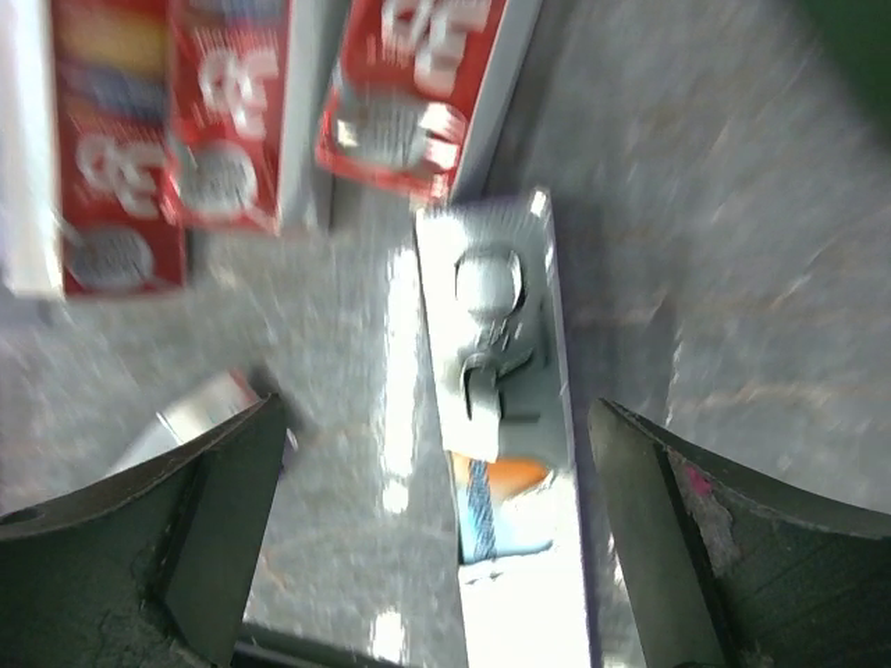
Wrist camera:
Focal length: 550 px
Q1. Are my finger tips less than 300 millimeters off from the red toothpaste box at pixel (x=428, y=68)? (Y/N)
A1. Y

